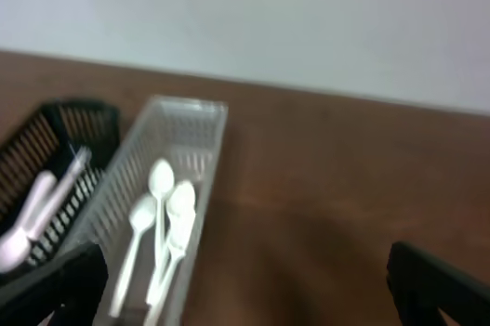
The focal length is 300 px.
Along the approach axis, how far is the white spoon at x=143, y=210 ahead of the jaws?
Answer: 28.5 centimeters
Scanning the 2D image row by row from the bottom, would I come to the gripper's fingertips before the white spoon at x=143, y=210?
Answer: Yes
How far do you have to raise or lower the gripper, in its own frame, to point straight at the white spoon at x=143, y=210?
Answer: Down by 17.4 centimeters
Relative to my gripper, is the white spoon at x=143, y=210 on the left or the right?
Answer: Left
